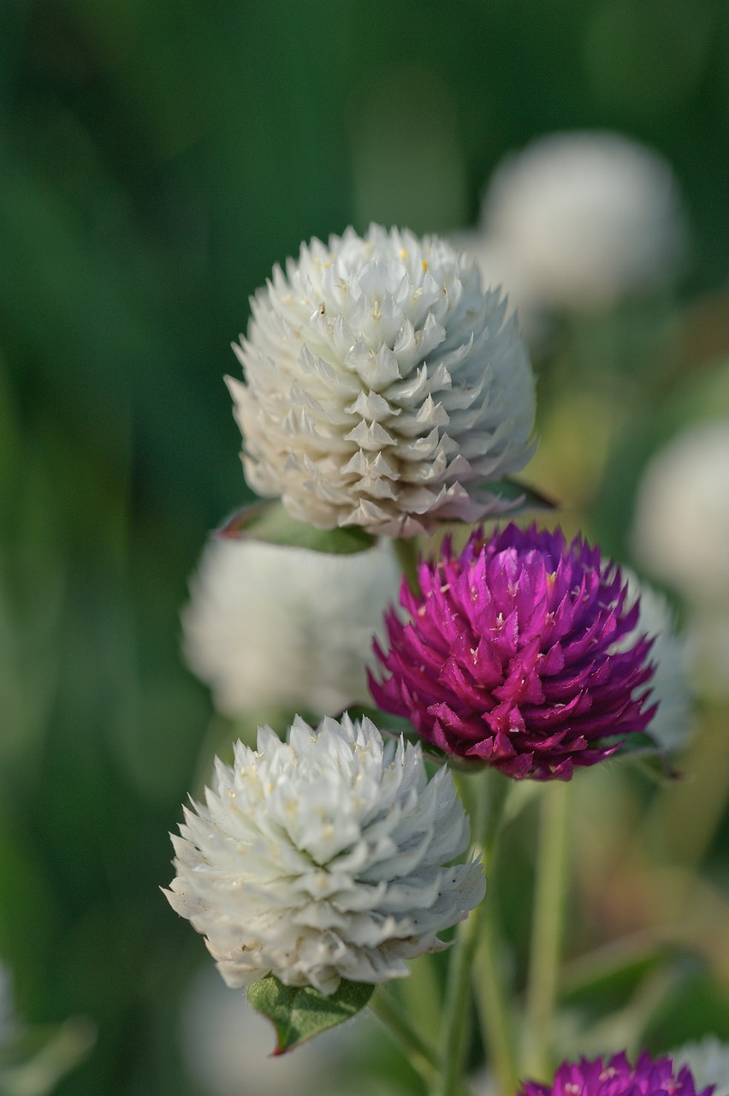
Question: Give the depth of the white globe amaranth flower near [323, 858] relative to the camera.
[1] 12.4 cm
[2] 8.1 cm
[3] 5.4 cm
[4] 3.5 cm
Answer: 1

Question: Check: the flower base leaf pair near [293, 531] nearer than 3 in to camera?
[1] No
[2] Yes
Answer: 1

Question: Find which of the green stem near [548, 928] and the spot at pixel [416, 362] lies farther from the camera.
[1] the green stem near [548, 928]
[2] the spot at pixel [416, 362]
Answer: 1

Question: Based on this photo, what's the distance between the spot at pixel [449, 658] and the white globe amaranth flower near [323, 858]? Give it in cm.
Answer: 1.7 cm

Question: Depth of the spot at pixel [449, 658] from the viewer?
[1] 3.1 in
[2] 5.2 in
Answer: 2

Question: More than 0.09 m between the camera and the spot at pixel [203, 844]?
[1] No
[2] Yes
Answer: 2

